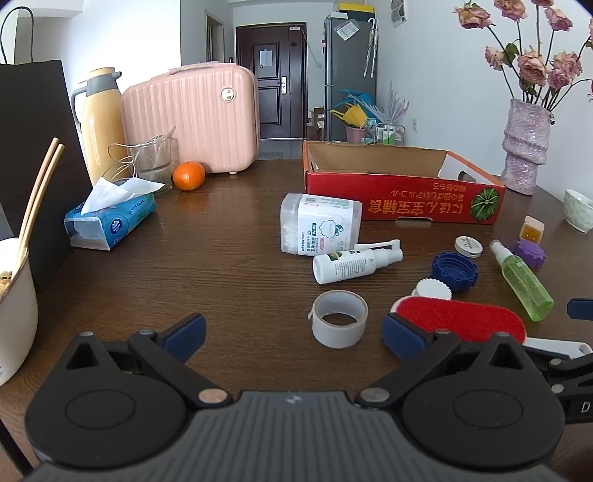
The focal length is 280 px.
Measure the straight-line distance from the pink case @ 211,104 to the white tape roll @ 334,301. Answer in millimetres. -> 458 mm.
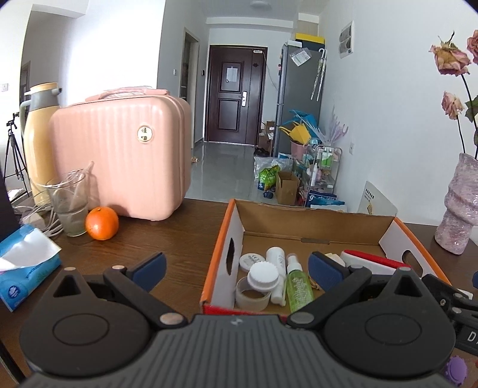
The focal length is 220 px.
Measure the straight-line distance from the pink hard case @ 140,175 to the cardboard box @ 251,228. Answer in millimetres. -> 220 mm.
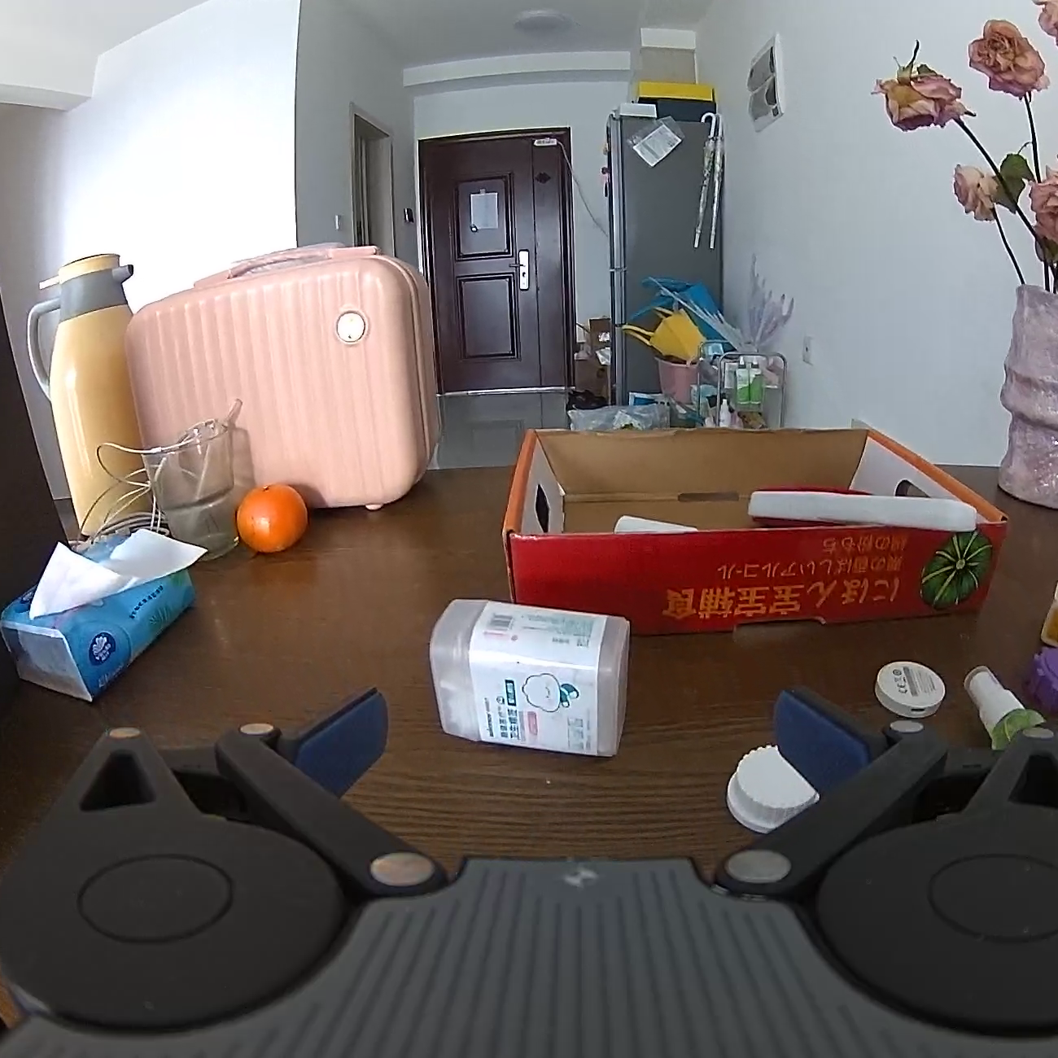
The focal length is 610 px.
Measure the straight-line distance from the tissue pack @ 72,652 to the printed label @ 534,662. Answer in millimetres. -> 293 mm.
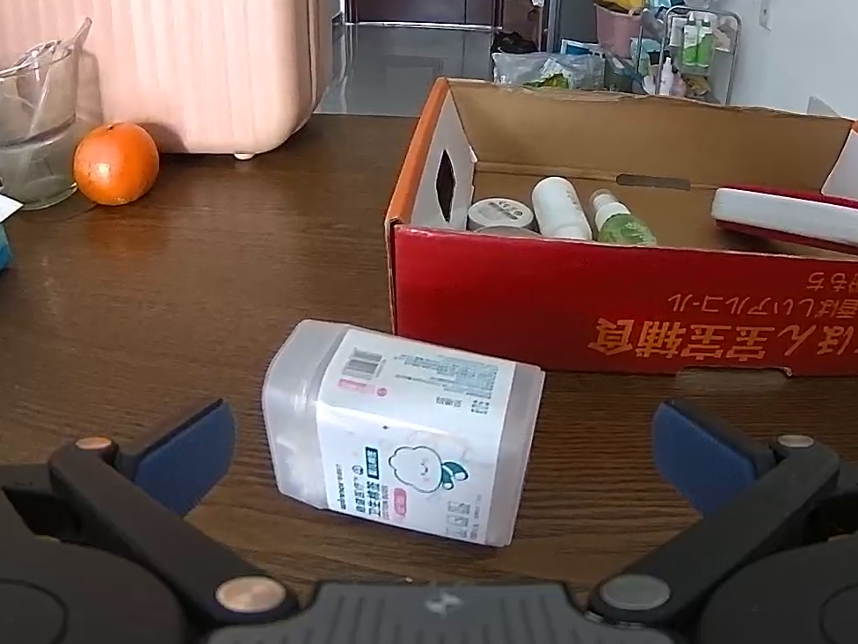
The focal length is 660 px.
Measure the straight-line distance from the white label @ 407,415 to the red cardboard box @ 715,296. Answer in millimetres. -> 150 mm.
